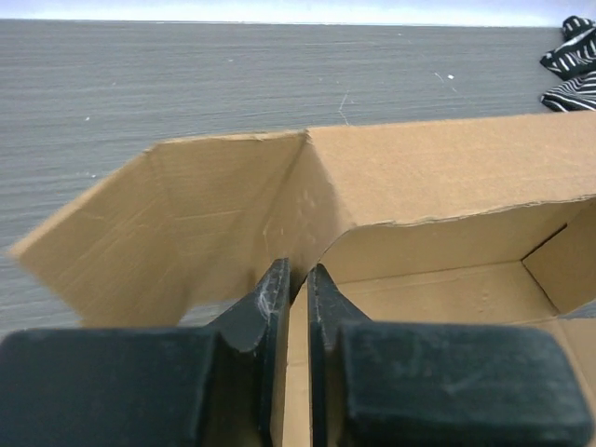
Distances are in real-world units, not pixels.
Tell me the distance between the spot at column 506, row 86 and the spot at column 151, row 26. -> 0.466 meters
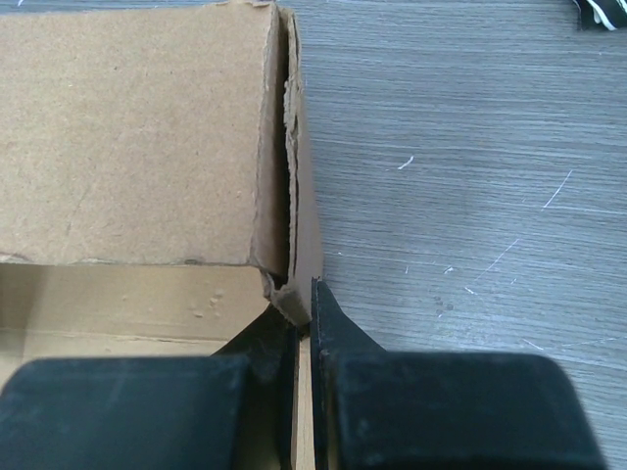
Tell me the distance between the spot at column 120, row 73 and the spot at column 616, row 209. -> 0.270 meters
